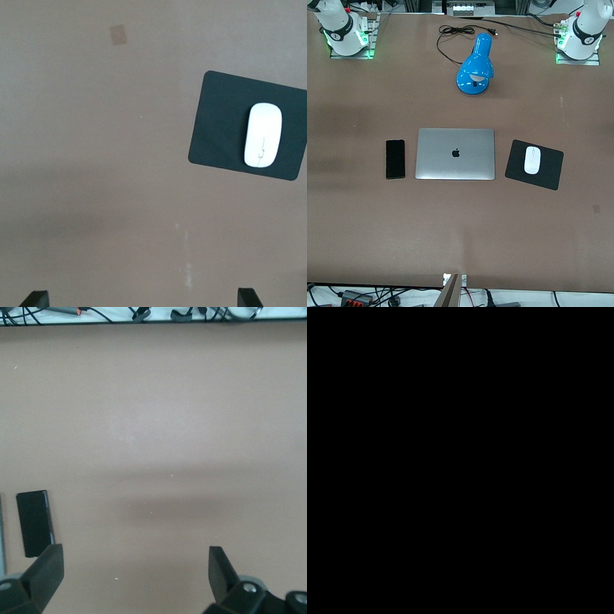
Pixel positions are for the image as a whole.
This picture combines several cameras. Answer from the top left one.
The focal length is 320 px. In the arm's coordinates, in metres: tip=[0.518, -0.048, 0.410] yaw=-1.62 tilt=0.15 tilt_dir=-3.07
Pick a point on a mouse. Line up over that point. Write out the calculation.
Mouse: pixel (263, 135)
Where the gripper would land: (154, 155)
Gap right in the image ≈ 0.189 m
Gap up in the image ≈ 0.033 m
Image right, in the arm's axes = (cos(yaw), sin(yaw)) = (cos(-1.62), sin(-1.62)) = (-0.049, -0.999)
Image up, in the arm's axes = (-sin(yaw), cos(yaw)) = (0.999, -0.049)
Move = gap right * image right + gap up * image up = 0.189 * (-0.049, -0.999) + 0.033 * (0.999, -0.049) = (0.024, -0.190) m
Target = tip + move = (0.518, -0.048) + (0.024, -0.190) = (0.542, -0.238) m
Length of the move = sqrt(0.024^2 + (-0.190)^2) = 0.192 m
Lined up to begin with (within 0.02 m)? 0.192 >= 0.02, so no
